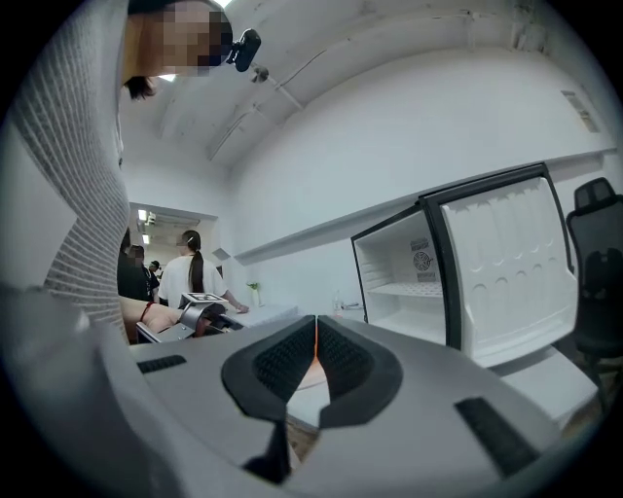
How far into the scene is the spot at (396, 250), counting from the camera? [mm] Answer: The depth is 673 mm.
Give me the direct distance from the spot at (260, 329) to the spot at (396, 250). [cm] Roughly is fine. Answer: 74 cm or so.
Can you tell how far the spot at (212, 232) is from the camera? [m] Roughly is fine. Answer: Approximately 2.27 m.
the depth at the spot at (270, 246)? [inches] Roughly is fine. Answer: It's roughly 69 in from the lens.
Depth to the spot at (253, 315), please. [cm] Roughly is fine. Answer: 133 cm, roughly.
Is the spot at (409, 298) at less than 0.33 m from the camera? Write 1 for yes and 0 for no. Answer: 0
